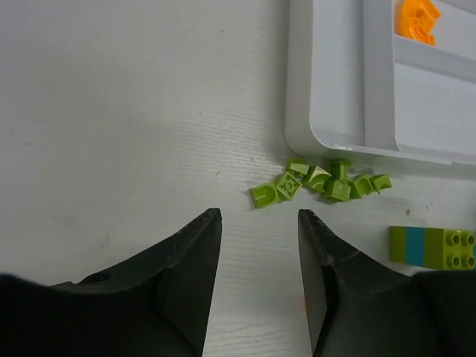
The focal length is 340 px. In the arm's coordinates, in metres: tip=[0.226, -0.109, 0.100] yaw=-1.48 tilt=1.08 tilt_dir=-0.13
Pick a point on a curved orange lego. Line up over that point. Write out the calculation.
Curved orange lego: at (419, 15)
Spot straight below the gripper: (216, 221)
Gap right in the image ≈ 0.191 m
Gap up in the image ≈ 0.201 m
Image right, in the arm's axes = (cos(yaw), sin(yaw)) = (cos(-1.48), sin(-1.48)) = (0.091, -0.996)
Image up, in the arm's axes = (-sin(yaw), cos(yaw)) = (0.996, 0.091)
Move = gap right × image right + gap up × image up = 0.191 × (0.091, -0.996) + 0.201 × (0.996, 0.091) = (0.218, -0.172) m
Goal = tip + move = (0.226, -0.109) + (0.218, -0.172) = (0.444, -0.281) m
Length of the move = √(0.218² + (-0.172)²) = 0.278 m
Lined up to begin with (within 0.02 m)? 0.278 ≥ 0.02, so no
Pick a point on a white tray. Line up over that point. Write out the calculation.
White tray: at (463, 101)
Spot straight below the gripper: (216, 221)
Gap right in the image ≈ 0.253 m
Gap up in the image ≈ 0.124 m
Image right, in the arm's axes = (cos(yaw), sin(yaw)) = (cos(-1.48), sin(-1.48)) = (0.091, -0.996)
Image up, in the arm's axes = (-sin(yaw), cos(yaw)) = (0.996, 0.091)
Move = gap right × image right + gap up × image up = 0.253 × (0.091, -0.996) + 0.124 × (0.996, 0.091) = (0.147, -0.241) m
Goal = tip + move = (0.226, -0.109) + (0.147, -0.241) = (0.373, -0.350) m
Length of the move = √(0.147² + (-0.241)²) = 0.282 m
Lined up to begin with (within 0.02 m)? 0.282 ≥ 0.02, so no
